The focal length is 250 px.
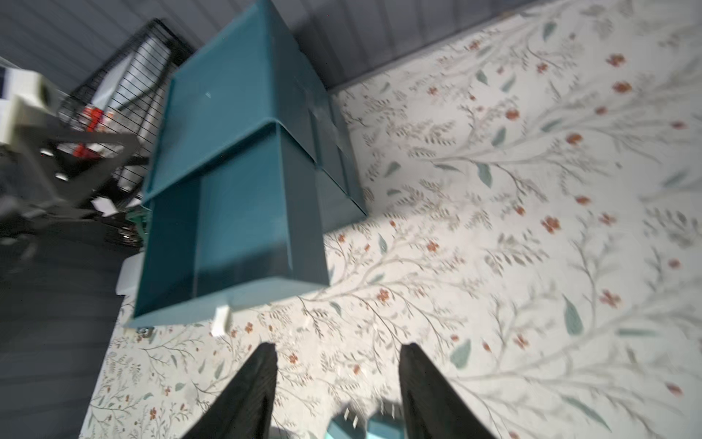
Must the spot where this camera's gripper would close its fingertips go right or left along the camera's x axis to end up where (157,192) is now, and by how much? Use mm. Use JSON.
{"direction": "left", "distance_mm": 196}

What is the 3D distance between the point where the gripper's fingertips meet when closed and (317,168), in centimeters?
19.1

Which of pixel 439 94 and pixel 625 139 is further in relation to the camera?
pixel 439 94

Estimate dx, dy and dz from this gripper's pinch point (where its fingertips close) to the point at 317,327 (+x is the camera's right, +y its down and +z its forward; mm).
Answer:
(-36, 104, 270)

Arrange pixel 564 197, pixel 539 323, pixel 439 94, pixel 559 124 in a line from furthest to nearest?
pixel 439 94 → pixel 559 124 → pixel 564 197 → pixel 539 323

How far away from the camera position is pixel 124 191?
299 mm

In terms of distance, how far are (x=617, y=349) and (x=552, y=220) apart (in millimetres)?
122

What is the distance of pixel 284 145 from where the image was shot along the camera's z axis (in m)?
0.213

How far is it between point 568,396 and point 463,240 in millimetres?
164

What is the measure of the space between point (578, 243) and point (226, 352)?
20.43 inches

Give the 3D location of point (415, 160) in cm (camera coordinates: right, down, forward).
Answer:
(11.5, -8.1, 38.4)

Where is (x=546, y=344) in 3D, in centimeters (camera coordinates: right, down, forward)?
(20.6, 12.0, 24.6)

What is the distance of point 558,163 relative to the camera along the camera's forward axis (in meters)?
0.294

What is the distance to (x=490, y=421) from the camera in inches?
9.68

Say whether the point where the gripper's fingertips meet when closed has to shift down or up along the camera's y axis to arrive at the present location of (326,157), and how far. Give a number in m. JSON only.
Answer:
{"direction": "up", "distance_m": 0.112}

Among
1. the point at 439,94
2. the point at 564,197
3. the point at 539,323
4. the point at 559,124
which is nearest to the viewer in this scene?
the point at 539,323

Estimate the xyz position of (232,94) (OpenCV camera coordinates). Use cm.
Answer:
(-11.2, -11.5, 25.1)

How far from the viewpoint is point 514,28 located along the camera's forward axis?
38.2cm

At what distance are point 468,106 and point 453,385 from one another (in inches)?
13.82

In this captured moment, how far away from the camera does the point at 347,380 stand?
1.055 feet

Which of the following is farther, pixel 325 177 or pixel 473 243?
pixel 473 243

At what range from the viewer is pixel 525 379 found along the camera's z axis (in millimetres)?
245

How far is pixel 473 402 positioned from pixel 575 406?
0.277 ft

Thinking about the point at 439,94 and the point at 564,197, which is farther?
the point at 439,94

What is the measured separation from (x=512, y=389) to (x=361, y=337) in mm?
170

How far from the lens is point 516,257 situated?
0.926 feet

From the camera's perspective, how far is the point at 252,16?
11.23 inches
